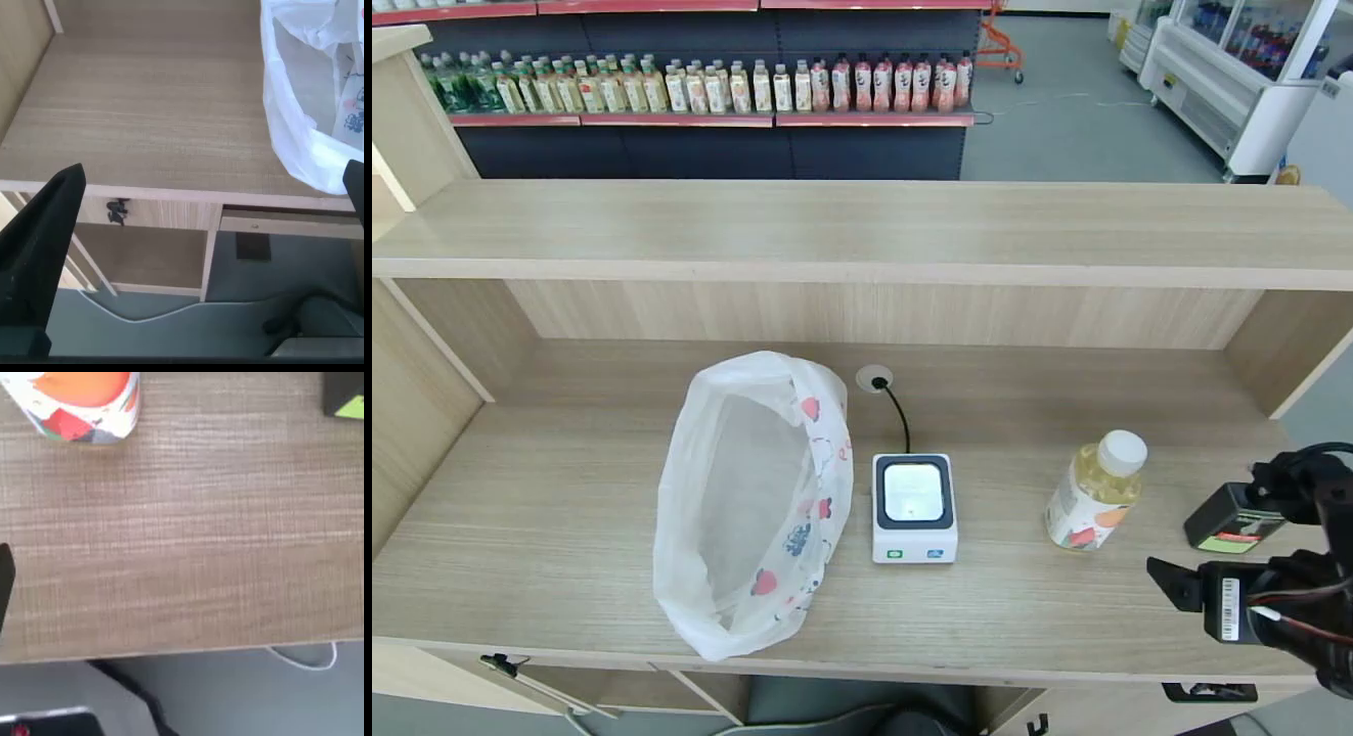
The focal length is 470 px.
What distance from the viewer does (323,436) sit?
0.286 metres

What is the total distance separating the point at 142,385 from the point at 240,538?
0.355ft

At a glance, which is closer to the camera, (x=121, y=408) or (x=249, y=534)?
(x=121, y=408)

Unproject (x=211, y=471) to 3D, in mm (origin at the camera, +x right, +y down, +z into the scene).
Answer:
(17, -49, 281)

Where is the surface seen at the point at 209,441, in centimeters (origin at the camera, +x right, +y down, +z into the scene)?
(1.6, -6.7, 28.1)

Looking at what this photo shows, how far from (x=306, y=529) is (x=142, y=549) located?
0.324 ft

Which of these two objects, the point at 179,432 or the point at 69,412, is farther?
the point at 179,432

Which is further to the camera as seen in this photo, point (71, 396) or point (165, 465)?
point (165, 465)

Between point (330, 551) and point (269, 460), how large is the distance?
2.59 inches

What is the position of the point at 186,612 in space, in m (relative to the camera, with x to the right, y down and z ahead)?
(0.003, 0.035, 0.276)

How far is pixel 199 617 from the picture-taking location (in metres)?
0.277

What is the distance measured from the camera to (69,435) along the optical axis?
9.62 inches

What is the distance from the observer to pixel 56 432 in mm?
241

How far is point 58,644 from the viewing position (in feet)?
0.886

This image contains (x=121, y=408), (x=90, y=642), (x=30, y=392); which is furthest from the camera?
(x=90, y=642)

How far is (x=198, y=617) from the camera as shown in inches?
10.90

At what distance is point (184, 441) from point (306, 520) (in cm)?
8.7

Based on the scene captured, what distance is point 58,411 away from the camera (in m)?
0.203

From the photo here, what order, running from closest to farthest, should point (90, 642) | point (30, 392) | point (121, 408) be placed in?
point (30, 392) → point (121, 408) → point (90, 642)

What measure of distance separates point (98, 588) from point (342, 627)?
0.486ft

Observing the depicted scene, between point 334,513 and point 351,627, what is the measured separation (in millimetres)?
70

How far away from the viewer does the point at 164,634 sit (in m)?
0.275

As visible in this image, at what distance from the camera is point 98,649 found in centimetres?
27.2
